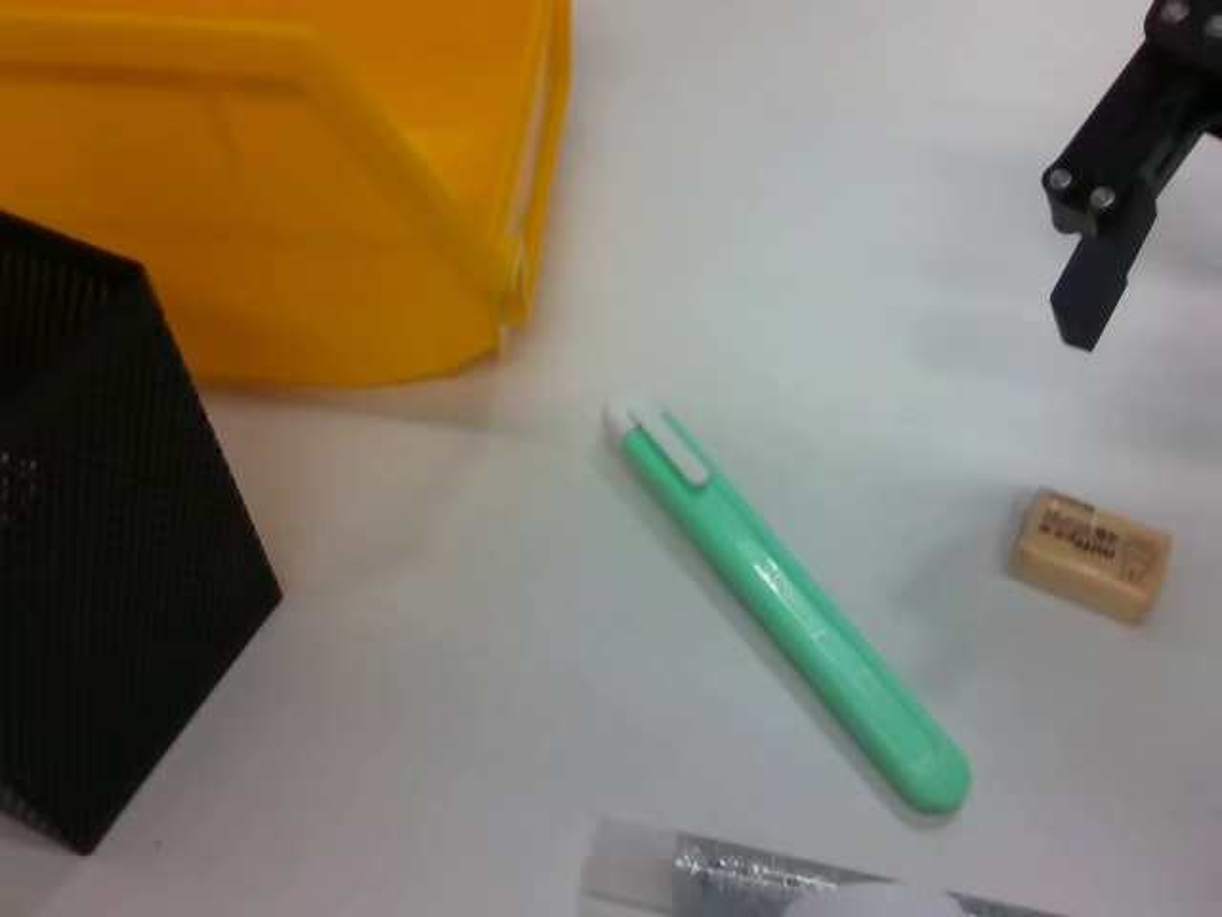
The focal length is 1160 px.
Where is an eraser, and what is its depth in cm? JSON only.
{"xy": [1089, 554], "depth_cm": 27.7}
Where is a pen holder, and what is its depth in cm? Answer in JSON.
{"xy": [96, 574], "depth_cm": 21.3}
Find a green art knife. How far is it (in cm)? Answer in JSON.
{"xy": [791, 618], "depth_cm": 26.9}
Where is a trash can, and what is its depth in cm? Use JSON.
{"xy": [287, 191], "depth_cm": 25.8}
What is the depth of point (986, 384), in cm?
32.7
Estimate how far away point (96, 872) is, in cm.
24.4
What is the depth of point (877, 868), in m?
0.245
